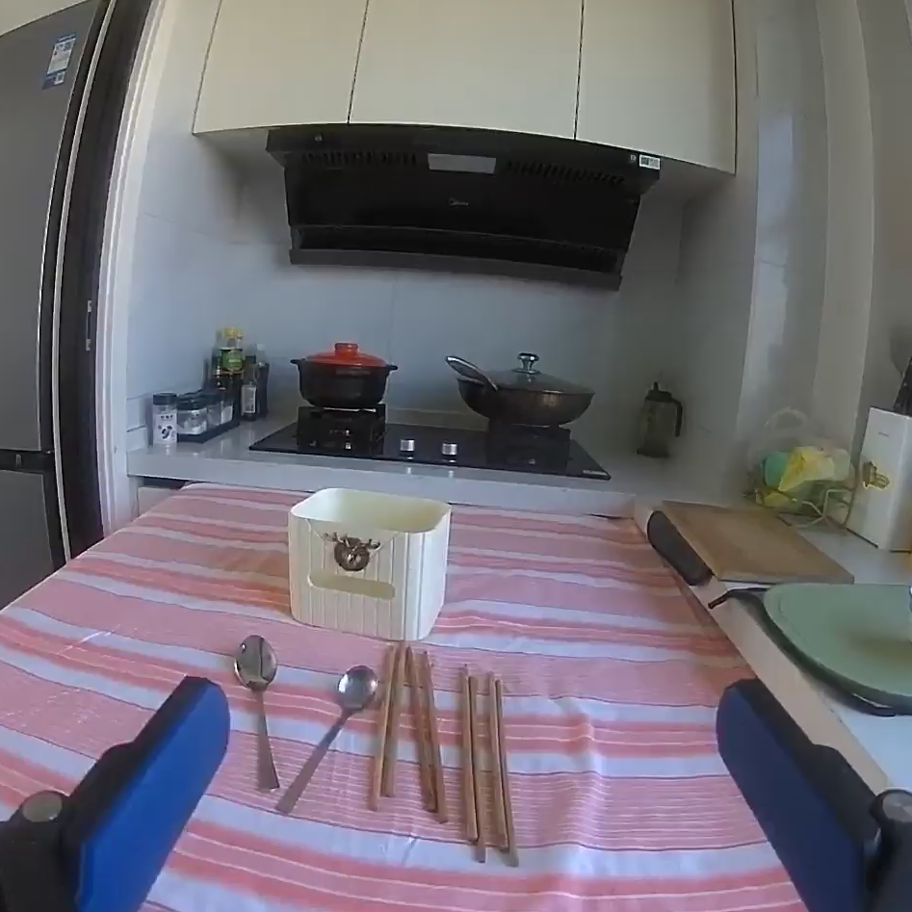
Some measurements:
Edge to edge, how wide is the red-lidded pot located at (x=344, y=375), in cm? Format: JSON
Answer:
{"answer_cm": 20.9}
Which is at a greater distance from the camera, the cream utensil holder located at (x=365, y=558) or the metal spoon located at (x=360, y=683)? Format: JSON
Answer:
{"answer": "cream utensil holder"}
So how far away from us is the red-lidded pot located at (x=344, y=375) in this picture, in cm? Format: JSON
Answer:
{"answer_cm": 128.5}
